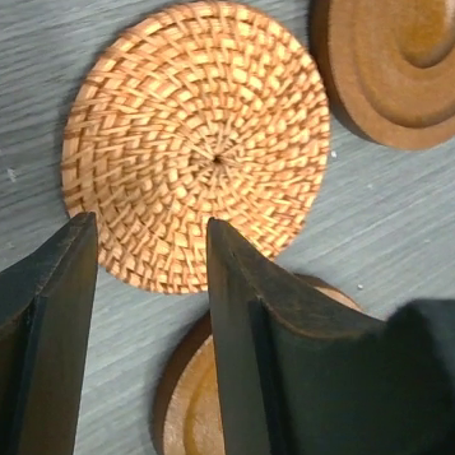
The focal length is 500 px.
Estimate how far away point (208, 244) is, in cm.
13.5
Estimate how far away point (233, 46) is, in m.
0.172
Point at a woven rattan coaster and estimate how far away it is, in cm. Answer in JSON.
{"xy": [198, 121], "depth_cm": 17.2}
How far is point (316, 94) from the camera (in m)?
0.189
